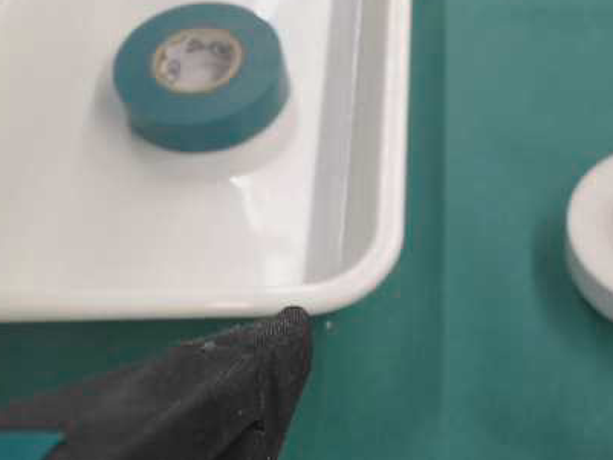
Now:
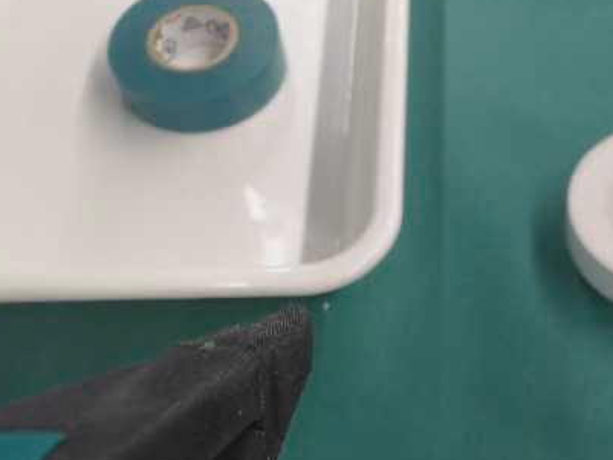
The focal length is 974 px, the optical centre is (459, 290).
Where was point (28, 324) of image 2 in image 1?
[31, 344]
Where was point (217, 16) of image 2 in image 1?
[221, 38]
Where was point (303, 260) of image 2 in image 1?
[305, 281]
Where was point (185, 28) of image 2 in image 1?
[189, 50]
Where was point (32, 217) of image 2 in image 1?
[37, 238]
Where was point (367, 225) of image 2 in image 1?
[368, 248]
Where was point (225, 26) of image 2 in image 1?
[229, 48]
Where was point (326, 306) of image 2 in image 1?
[328, 324]
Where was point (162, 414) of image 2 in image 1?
on the gripper
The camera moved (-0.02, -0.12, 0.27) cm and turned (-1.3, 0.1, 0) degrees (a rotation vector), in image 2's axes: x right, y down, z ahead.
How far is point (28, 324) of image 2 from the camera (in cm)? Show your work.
In image 1: (31, 344)
Lens distortion: small
Without the rotation = (31, 344) rotated by (1.3, -0.1, 0) degrees = (29, 322)
Parallax in y = 322 - 324 = -2 px, too small to triangulate
Depth: about 35.6 cm
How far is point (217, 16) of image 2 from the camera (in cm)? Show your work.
In image 1: (221, 38)
Lens distortion: small
Without the rotation = (221, 38) rotated by (1.3, -0.1, 0) degrees = (218, 14)
Parallax in y = 14 - 16 = -2 px, too small to triangulate
Depth: about 40.9 cm
